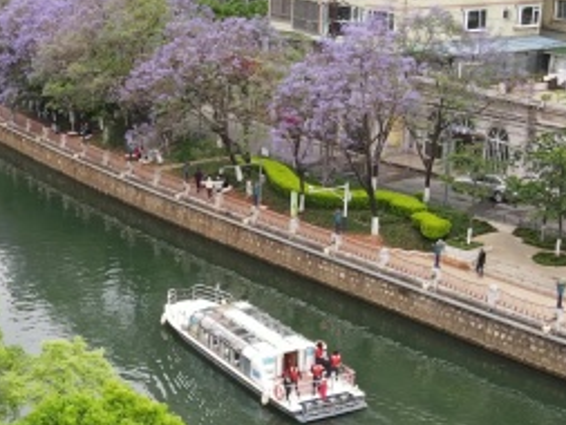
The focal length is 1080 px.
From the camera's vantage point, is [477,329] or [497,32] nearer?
[477,329]

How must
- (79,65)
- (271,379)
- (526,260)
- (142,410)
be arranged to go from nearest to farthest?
(142,410)
(271,379)
(526,260)
(79,65)

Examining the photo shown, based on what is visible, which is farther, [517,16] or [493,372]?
[517,16]

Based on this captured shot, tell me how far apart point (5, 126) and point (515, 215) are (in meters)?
31.7

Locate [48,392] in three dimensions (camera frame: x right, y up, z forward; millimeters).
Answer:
(-5333, -4095, 23976)

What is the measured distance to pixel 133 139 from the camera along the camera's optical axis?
51806 millimetres

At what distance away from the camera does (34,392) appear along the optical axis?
23859mm

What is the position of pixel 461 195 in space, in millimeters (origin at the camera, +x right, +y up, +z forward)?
(7577, 673, 47990)

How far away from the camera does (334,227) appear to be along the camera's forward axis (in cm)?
4374

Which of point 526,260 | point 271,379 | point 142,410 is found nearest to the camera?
point 142,410

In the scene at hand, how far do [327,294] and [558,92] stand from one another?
15285 mm

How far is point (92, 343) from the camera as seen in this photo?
36.7 metres

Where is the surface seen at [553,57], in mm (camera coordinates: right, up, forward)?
(12363, 7129, 52755)

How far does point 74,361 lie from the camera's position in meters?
24.8

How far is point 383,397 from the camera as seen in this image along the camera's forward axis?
112ft

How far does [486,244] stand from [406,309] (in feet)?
16.1

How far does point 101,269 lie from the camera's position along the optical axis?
146ft

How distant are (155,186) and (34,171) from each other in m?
12.2

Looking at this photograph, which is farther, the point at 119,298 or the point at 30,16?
the point at 30,16

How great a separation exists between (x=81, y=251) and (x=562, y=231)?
19835 millimetres

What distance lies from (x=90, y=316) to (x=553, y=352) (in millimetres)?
16123

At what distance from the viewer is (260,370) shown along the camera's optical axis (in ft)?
107

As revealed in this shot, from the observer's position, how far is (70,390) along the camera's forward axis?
2376 centimetres
